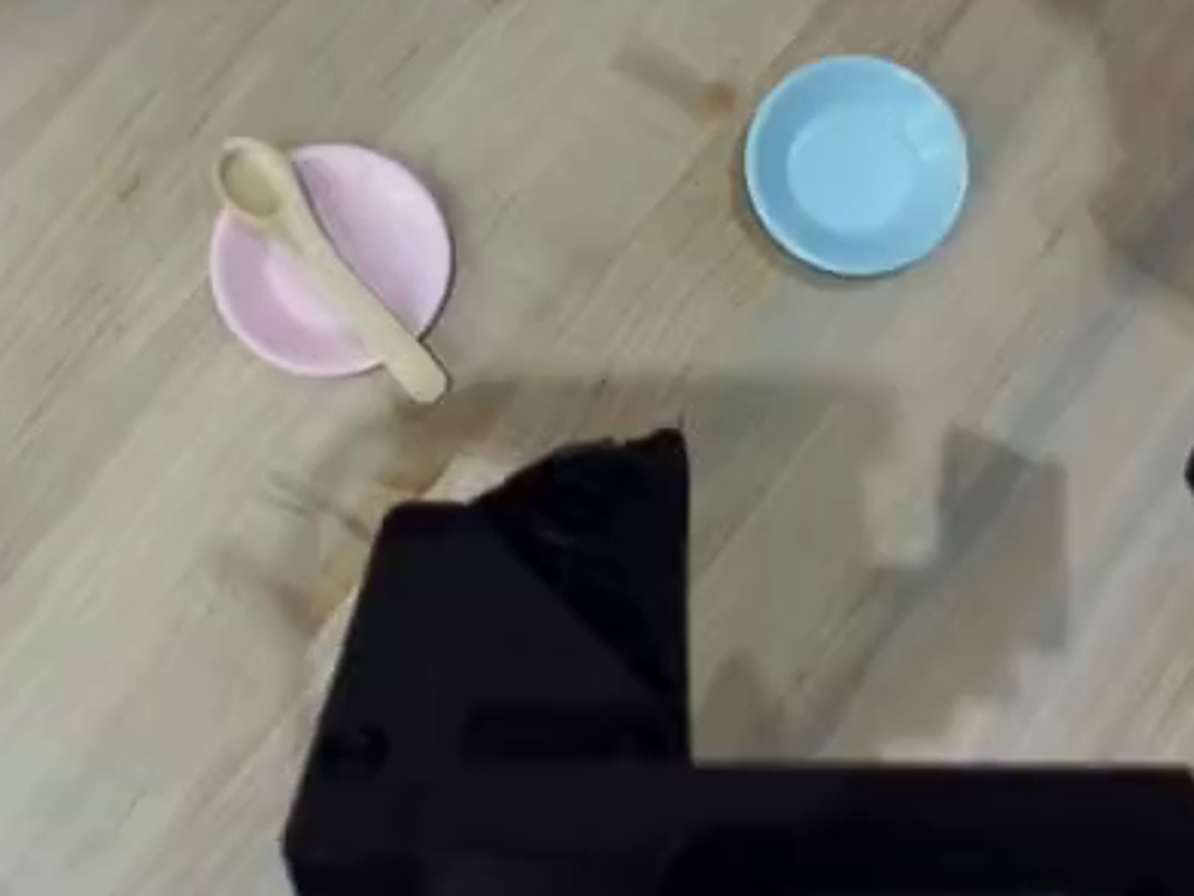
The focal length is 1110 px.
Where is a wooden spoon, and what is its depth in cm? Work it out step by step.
Pixel: (329, 268)
Endpoints: (223, 148), (447, 379)
Size in the image = sqrt((447 - 223)^2 + (379 - 148)^2) = 322 px
Actual size ≈ 10.9 cm
Distance = focal length * actual size / size in the image = 1110 * 10.9 / 322 = 37.6 cm
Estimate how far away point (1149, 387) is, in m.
0.398
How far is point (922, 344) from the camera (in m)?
0.394
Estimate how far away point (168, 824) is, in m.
0.359
